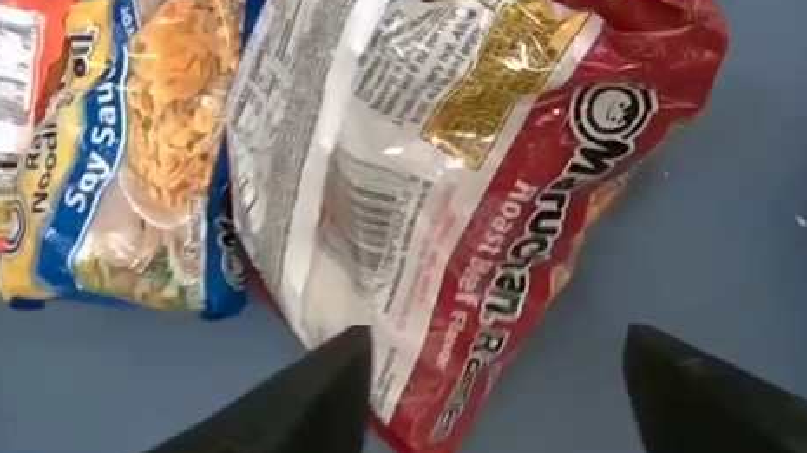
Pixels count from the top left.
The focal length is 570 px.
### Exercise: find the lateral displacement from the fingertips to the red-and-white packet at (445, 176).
Left 0.5 in.

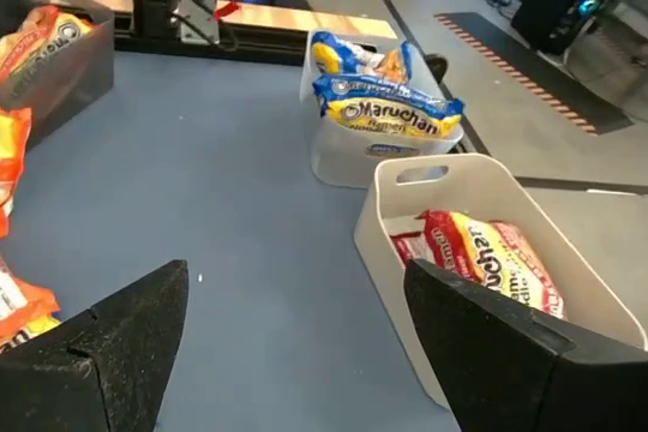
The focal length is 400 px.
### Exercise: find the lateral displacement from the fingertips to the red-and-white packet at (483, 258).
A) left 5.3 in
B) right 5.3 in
B

